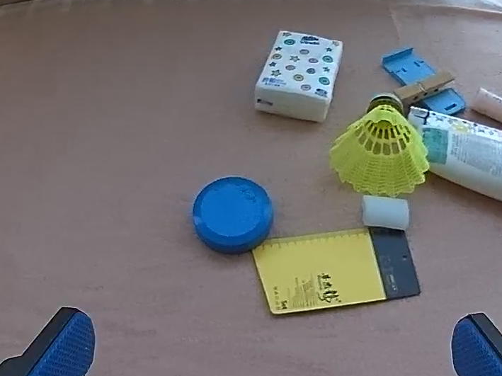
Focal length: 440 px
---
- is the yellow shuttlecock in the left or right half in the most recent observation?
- Right.
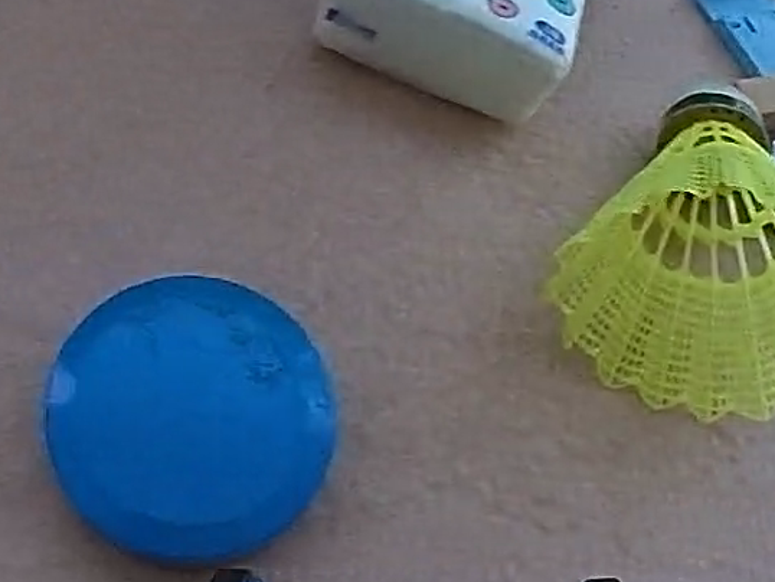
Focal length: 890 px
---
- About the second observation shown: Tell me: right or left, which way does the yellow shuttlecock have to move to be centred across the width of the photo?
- Left.
